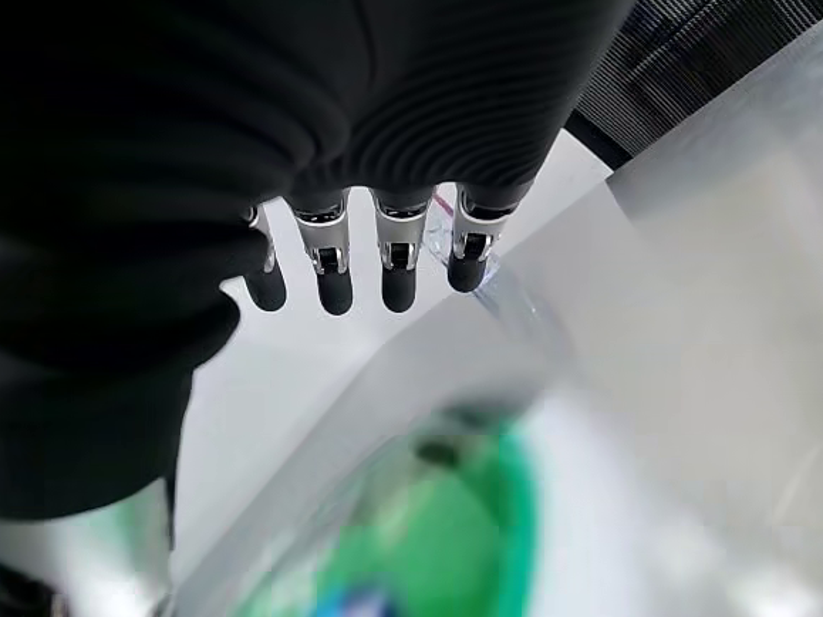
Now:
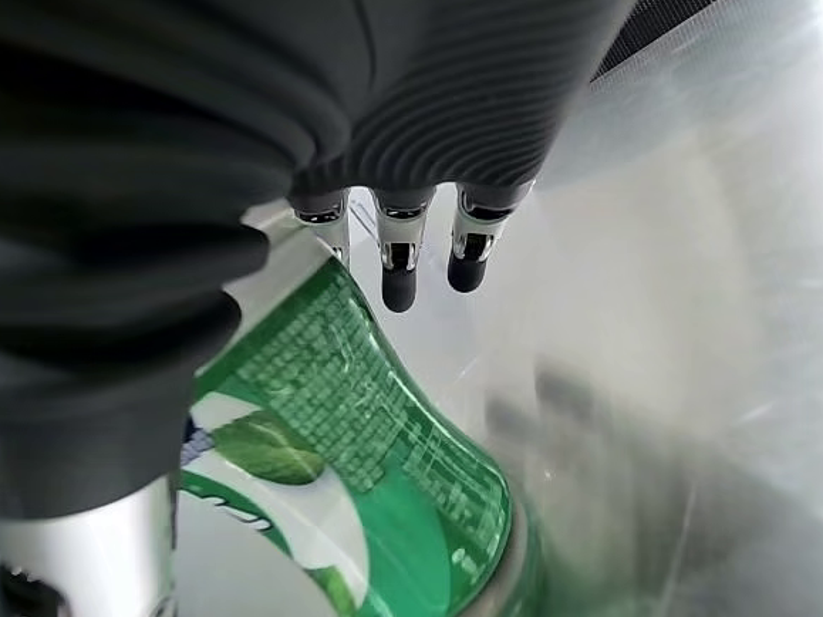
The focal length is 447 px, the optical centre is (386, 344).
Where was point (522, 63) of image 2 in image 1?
on the gripper
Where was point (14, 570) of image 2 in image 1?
on the gripper
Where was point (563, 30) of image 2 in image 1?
on the gripper
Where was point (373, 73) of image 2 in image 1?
on the gripper
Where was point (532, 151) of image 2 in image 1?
on the gripper
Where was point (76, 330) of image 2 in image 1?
on the gripper
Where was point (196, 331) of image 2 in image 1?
on the gripper
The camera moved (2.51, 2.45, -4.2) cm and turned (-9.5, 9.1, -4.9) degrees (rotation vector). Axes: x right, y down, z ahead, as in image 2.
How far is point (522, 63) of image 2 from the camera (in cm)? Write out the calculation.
Match in image 1: it moves with the camera, so can't triangulate
Depth by eye ~ 6.5 cm
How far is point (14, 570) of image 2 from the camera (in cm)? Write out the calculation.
Match in image 1: it moves with the camera, so can't triangulate
Depth by eye ~ 5.8 cm
